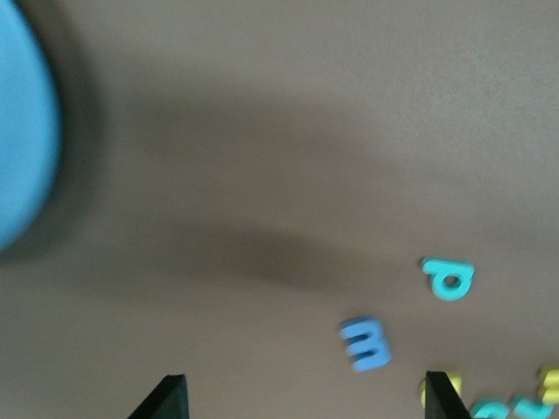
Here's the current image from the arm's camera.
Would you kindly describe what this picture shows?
A plain grey-brown surface is seen from above, with small colourful letter-shaped pieces at the lower right, part of a round blue object at the left edge, and two dark gripper fingertips at the bottom.
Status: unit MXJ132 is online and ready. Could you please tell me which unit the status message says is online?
Unit MXJ132
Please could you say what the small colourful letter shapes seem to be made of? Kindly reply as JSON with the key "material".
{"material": "plastic"}
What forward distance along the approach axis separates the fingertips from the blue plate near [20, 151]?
Approx. 69 mm
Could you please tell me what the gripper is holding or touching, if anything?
The gripper doesn't appear to be holding anything.
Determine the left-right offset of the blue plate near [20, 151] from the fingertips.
Left by 167 mm
